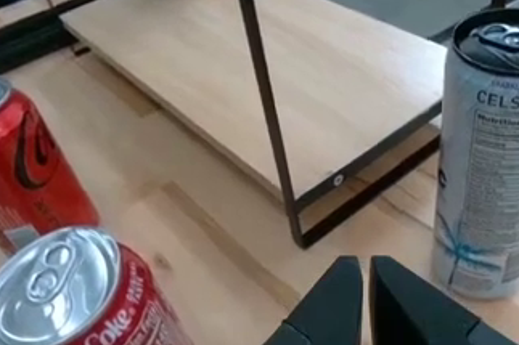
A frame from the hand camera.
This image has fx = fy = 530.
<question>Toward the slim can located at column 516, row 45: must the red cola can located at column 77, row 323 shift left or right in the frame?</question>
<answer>right</answer>
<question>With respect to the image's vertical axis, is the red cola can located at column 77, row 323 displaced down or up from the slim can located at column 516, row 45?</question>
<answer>down</answer>
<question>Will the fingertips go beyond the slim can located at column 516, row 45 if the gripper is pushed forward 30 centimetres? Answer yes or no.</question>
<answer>yes</answer>
